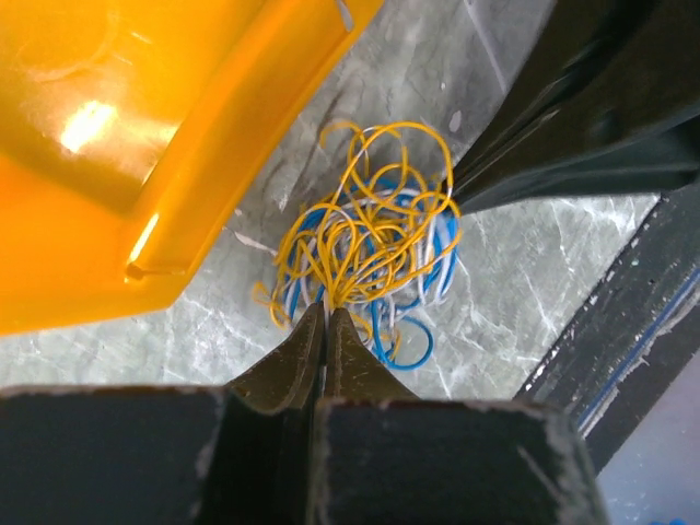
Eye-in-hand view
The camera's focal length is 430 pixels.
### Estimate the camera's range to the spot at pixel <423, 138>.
approximately 177 mm

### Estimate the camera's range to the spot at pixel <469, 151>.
approximately 144 mm

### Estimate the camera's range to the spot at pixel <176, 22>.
approximately 135 mm

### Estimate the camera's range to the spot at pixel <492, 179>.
approximately 137 mm

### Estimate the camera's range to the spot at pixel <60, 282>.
approximately 99 mm

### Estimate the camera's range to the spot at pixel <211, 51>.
approximately 141 mm

